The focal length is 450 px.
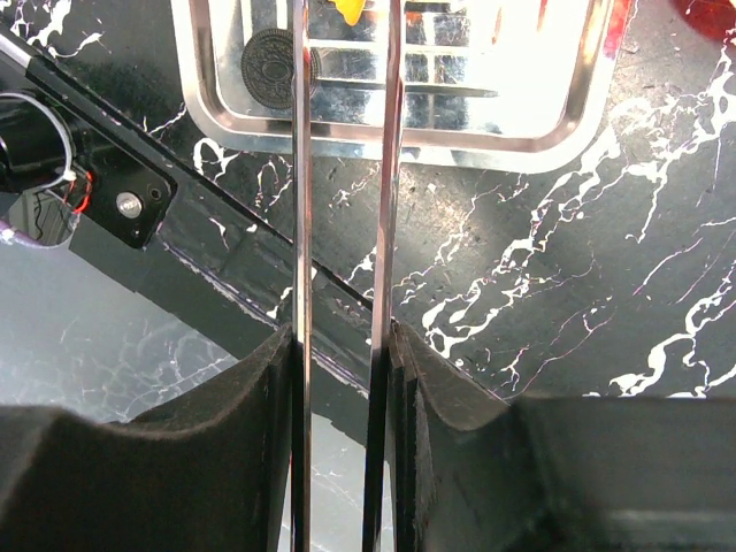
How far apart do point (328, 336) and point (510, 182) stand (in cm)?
18.4

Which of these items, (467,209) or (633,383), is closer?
(467,209)

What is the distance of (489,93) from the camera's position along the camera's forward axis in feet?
0.893

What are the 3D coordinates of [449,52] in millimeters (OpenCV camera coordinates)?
(47, -135, 266)

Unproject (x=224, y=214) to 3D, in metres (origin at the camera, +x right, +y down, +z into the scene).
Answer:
(-0.109, -0.050, 0.341)

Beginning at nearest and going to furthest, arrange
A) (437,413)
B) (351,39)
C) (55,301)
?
(437,413), (351,39), (55,301)

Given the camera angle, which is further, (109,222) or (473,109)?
(109,222)

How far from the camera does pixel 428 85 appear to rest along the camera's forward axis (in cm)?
27.6

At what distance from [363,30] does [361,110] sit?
0.150ft

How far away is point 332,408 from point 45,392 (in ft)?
1.012

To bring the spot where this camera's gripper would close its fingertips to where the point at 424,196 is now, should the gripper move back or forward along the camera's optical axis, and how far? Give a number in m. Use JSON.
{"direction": "forward", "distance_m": 0.157}

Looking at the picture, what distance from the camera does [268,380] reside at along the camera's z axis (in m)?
0.099

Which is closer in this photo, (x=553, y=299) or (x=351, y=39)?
(x=351, y=39)

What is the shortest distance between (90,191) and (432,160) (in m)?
0.258

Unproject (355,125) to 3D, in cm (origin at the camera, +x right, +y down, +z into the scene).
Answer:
(-0.8, -10.0, 29.2)

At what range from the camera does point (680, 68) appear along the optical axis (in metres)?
0.251

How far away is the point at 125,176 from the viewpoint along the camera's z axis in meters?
0.331

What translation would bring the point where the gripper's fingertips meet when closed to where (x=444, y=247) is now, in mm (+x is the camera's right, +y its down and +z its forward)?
(61, -40, 171)

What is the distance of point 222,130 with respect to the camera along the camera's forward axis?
29.7cm

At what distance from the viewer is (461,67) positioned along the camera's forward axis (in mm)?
268

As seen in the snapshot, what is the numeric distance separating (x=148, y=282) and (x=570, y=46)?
0.349 metres

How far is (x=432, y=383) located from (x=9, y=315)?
0.482 m

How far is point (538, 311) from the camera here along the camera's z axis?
12.97 inches

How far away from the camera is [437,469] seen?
0.223ft

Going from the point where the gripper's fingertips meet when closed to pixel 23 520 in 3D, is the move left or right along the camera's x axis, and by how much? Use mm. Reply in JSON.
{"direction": "left", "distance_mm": 17}

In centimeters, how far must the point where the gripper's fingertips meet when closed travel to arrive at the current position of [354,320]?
21.2

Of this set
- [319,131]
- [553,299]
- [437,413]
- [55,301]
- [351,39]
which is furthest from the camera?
[55,301]
